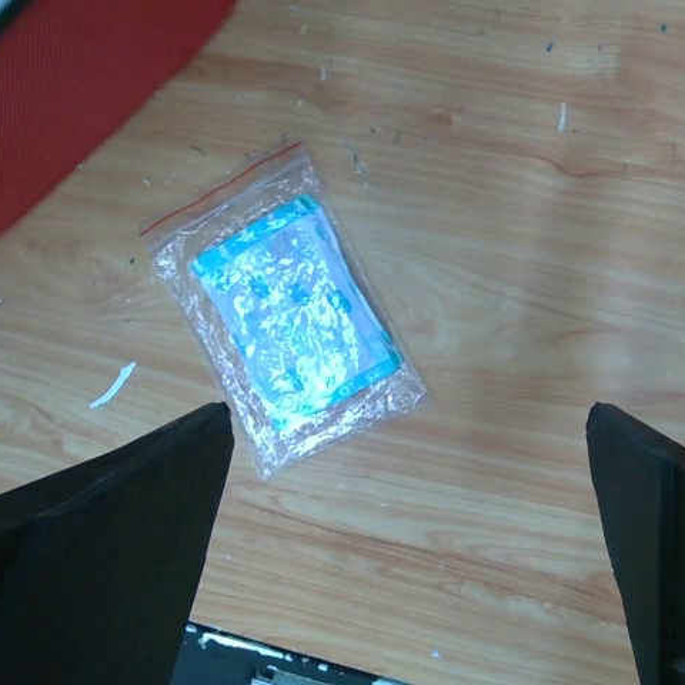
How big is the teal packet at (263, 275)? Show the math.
Actual size ≈ 12.8 cm
Opposite edges: (218, 185), (345, 438)
Size in pixels = √((345 − 218)² + (438 − 185)²) = 283 px
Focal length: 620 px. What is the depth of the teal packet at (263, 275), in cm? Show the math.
Depth = focal length × actual size ÷ size in pixels = 620 × 12.8 ÷ 283 = 28.0 cm
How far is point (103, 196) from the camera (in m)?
0.288
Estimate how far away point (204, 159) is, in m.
0.279
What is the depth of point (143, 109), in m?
0.281
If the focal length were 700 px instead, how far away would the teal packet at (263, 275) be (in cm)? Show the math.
Depth = focal length × actual size ÷ size in pixels = 700 × 12.8 ÷ 283 = 31.7 cm
